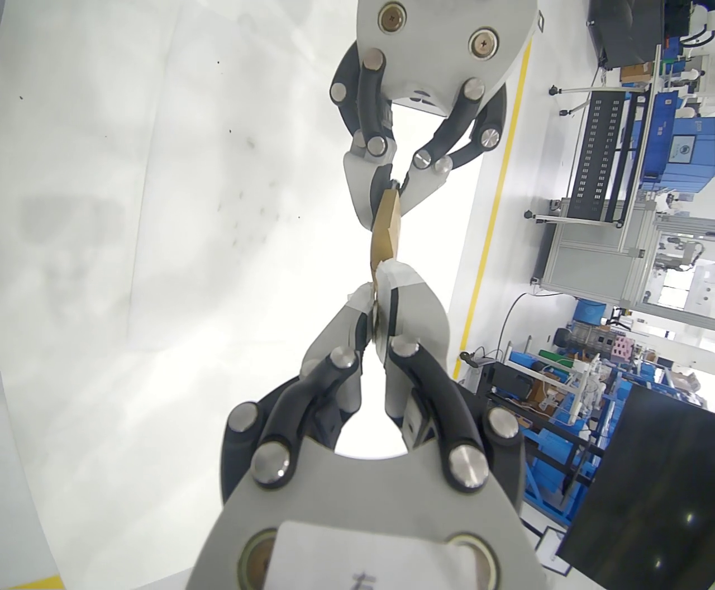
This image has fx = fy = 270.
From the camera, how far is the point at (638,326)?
Close to 14.6 ft.

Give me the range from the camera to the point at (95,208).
The point at (95,208) sits about 0.6 ft away.

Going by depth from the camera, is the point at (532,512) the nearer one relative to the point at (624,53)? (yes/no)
Yes

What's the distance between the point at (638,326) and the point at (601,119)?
Somewhere around 14.4 ft.

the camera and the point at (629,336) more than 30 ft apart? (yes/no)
No

